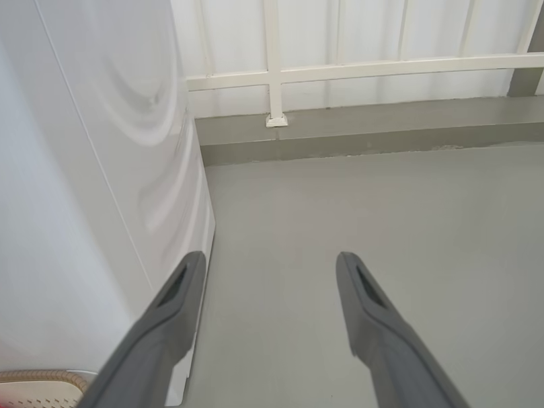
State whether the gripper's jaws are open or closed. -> Open
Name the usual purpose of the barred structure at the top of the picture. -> Stopping people from falling
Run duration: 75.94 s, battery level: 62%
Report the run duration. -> The run duration is 75.94 s.
depth of the point located at column 65, row 169 -> About 22.1 centimetres from the camera.
Which is further into the scene, the white railing located at column 401, row 68 or pixel column 487, row 390? -> My answer is the white railing located at column 401, row 68.
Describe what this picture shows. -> Two dark gripper fingers reach over a plain grey floor, with a large white molded panel on the left, part of a woven-looking rim in the lower left corner, and a white railing on a low ledge at the back.
Tell me the distance from the viewpoint to pixel column 165, row 121. -> Approximately 43.2 centimetres.
